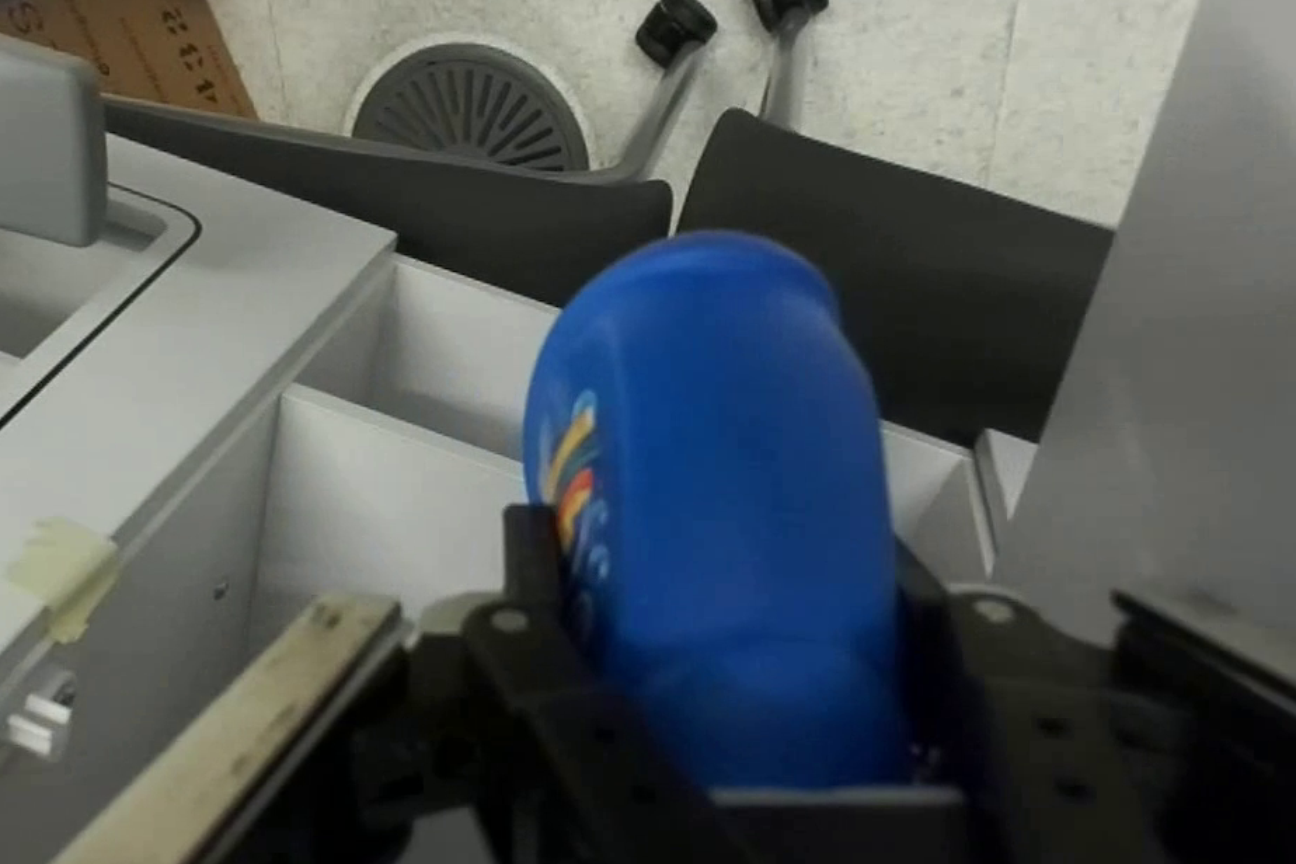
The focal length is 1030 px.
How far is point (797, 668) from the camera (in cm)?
12.6
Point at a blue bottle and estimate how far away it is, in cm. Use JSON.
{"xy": [703, 422], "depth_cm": 14.2}
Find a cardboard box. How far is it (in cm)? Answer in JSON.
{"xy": [124, 13], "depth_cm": 81.3}
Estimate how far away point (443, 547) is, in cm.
35.3
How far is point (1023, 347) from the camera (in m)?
0.406
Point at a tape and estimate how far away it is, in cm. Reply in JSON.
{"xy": [68, 567], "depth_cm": 24.5}
